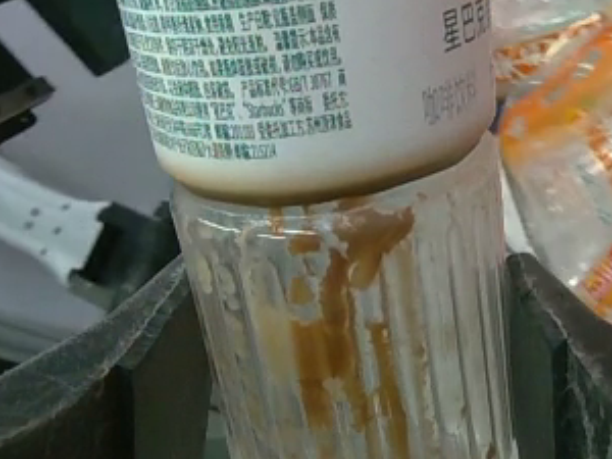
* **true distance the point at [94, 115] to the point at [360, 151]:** 75.7 centimetres
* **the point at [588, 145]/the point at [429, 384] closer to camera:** the point at [429, 384]
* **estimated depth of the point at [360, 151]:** 10.0 centimetres
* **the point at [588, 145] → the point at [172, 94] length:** 29.4 centimetres
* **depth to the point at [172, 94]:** 10.5 centimetres
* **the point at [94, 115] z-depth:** 81.8 centimetres
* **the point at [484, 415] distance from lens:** 7.6 centimetres
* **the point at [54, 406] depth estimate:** 8.2 centimetres
